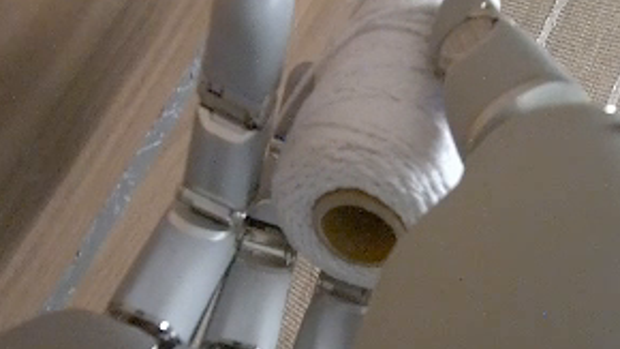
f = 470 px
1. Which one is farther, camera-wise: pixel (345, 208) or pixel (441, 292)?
Pixel (345, 208)
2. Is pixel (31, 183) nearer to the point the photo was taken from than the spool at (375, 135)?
No
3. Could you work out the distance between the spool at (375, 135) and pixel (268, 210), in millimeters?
34 mm
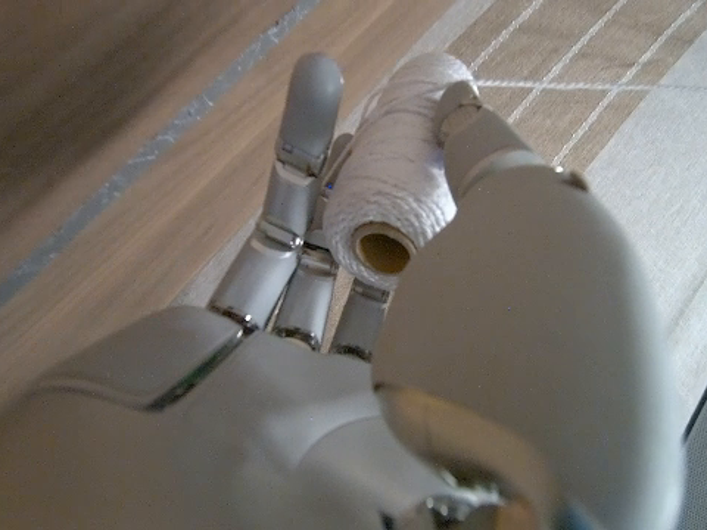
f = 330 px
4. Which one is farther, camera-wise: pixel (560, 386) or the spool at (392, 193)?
The spool at (392, 193)
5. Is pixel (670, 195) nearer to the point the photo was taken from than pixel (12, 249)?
No
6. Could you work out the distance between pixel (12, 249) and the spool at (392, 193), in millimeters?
235 mm
